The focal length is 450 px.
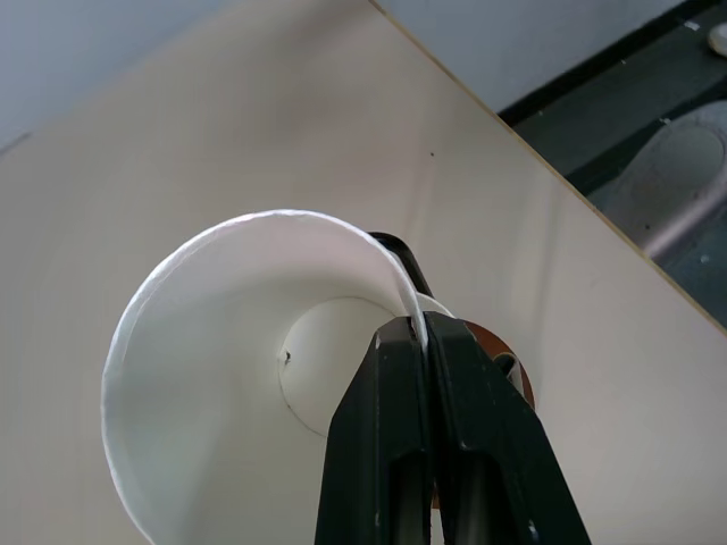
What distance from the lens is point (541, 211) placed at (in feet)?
0.91

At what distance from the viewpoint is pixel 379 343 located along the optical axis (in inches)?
3.04

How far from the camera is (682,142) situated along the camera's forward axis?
0.38 metres

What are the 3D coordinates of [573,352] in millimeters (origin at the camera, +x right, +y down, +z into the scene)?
(110, 41, 238)

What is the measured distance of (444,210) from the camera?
0.30m

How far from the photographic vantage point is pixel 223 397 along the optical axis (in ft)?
0.42

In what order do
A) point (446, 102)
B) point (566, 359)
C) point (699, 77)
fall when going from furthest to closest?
point (699, 77), point (446, 102), point (566, 359)

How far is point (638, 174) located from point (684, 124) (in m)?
0.06

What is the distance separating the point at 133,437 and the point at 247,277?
0.149 feet

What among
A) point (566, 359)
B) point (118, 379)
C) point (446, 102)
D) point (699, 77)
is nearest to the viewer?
point (118, 379)

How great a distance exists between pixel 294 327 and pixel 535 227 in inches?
7.09

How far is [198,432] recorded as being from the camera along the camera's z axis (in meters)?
0.11

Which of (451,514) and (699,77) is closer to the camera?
(451,514)

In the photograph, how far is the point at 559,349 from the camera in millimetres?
241

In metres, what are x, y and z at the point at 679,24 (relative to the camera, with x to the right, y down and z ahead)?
(0.734, -0.586, 1.042)

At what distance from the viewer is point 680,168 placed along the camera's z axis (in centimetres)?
38.6

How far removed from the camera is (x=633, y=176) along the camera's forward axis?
0.43 metres

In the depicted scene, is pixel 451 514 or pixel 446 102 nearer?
pixel 451 514

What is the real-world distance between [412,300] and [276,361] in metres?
0.09

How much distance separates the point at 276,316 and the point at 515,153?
0.22 m

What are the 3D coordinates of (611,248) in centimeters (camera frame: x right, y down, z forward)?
(14.0, -1.5, 25.4)

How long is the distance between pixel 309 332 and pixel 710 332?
20.3cm

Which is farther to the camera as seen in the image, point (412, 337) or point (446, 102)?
point (446, 102)
